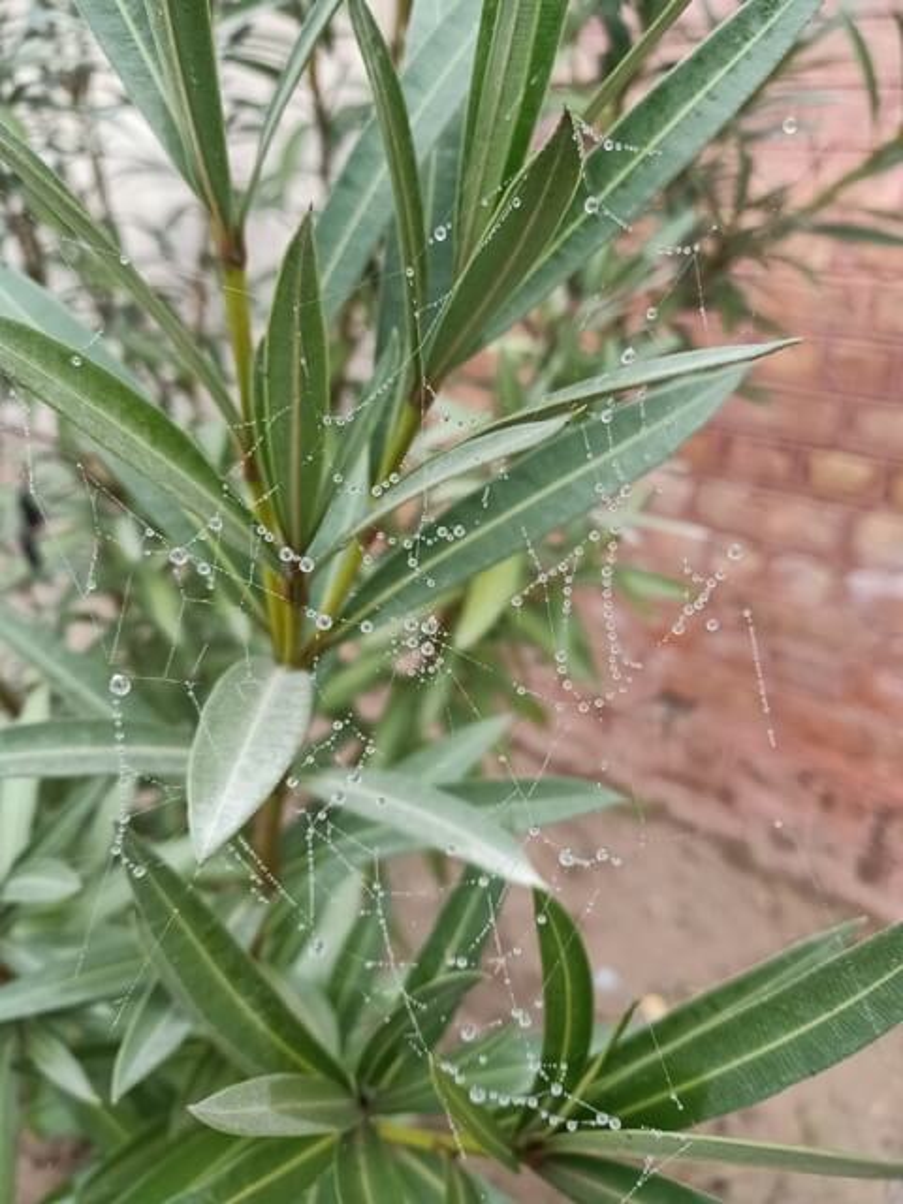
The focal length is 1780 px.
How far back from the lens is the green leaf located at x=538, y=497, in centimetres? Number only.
45.1
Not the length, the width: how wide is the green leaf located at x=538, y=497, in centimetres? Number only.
2.0
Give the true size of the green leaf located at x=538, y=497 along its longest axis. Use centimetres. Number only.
12.0
